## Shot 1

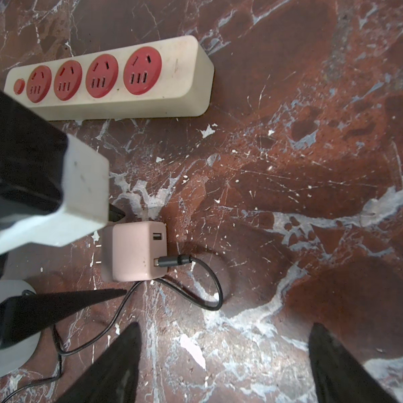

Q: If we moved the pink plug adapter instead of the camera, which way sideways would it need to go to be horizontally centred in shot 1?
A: Right
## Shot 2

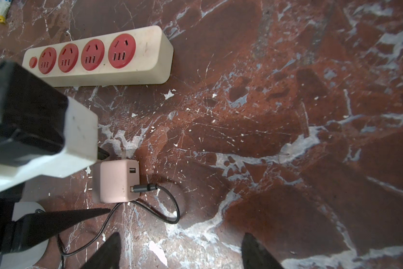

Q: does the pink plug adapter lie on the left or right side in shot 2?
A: Left
